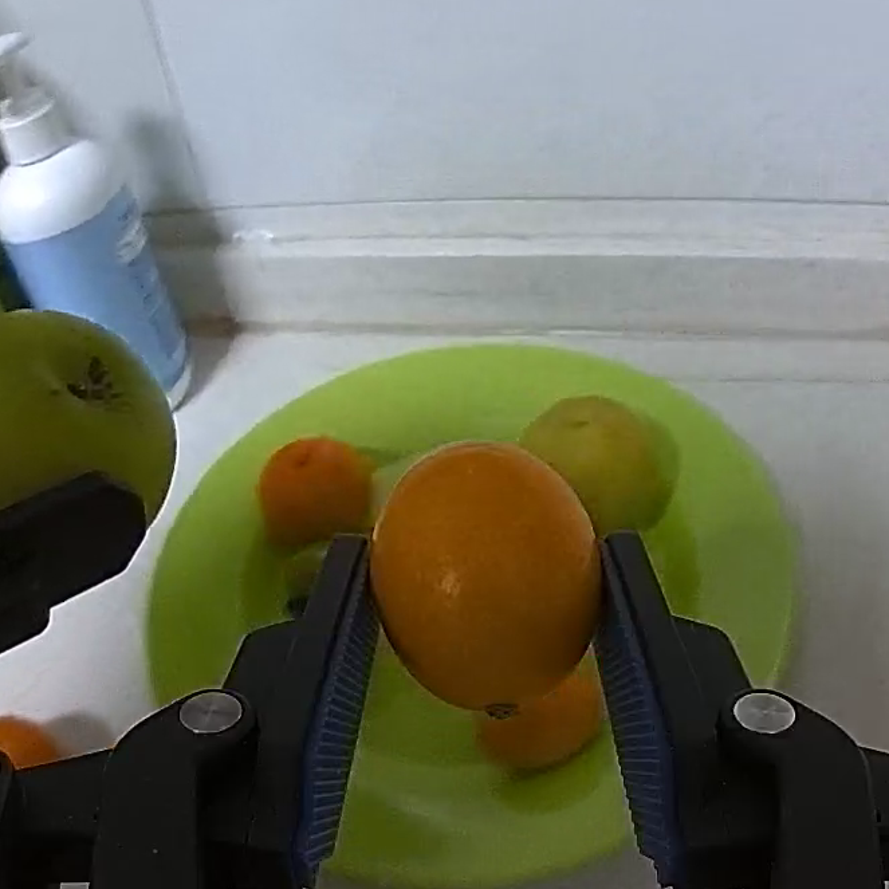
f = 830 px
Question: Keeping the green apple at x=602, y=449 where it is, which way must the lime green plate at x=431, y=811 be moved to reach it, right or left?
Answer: right

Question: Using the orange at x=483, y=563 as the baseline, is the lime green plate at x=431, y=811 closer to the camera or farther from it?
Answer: farther

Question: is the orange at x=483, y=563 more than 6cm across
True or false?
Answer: False

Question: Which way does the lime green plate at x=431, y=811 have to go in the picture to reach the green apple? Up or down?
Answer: up

